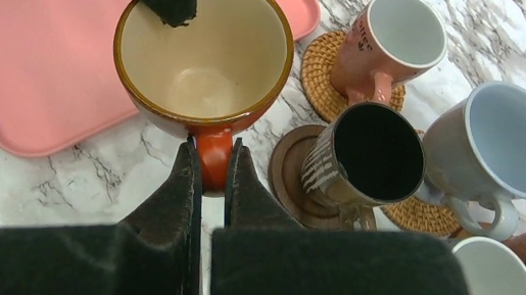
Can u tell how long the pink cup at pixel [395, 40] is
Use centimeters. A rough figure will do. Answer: About 10 cm
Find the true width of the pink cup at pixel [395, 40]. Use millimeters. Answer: About 61 mm
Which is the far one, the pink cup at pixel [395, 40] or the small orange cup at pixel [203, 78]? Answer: The pink cup
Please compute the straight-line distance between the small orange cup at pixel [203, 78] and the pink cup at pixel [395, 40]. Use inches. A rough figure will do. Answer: About 9 in
